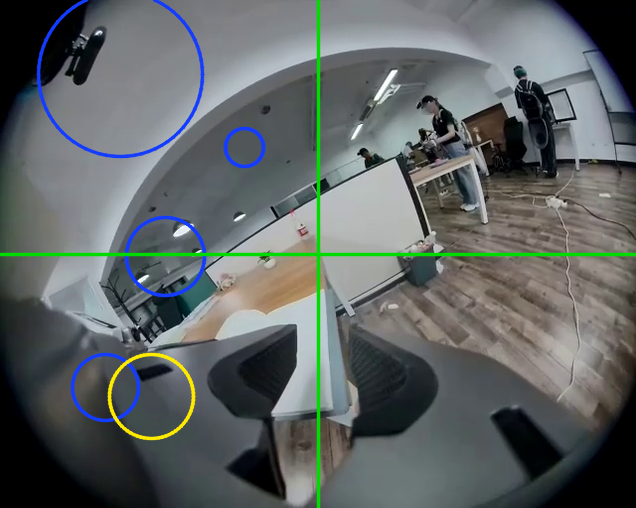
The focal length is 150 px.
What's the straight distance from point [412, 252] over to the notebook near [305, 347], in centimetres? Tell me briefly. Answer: Straight-line distance, point [412, 252] to the notebook near [305, 347]: 106.1 cm.
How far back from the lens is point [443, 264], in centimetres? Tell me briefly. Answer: Point [443, 264] lies at roughly 109.9 cm from the camera.
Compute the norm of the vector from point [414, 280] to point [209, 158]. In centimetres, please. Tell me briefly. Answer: Measured point to point, point [414, 280] and point [209, 158] are 443.7 cm apart.
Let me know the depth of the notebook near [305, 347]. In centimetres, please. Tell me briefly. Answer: In camera coordinates, the notebook near [305, 347] has a depth of 17.5 cm.
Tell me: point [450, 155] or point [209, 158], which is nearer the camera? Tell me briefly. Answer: For point [450, 155] versus point [209, 158], closer to the camera is point [450, 155].
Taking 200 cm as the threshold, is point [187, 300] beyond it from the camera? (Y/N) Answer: N
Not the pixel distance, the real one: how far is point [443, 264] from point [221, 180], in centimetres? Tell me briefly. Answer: The real-world distance between point [443, 264] and point [221, 180] is approximately 527.8 cm.
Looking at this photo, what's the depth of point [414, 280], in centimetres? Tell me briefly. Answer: In camera coordinates, point [414, 280] has a depth of 105.6 cm.
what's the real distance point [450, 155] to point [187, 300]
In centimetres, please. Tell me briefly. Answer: The straight-line distance between point [450, 155] and point [187, 300] is 318.6 cm.
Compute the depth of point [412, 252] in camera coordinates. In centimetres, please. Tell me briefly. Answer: Seen from the camera, point [412, 252] lies at a depth of 99.0 cm.
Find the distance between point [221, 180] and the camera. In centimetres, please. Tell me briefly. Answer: From the viewpoint of this photo, point [221, 180] is 369.2 cm away.
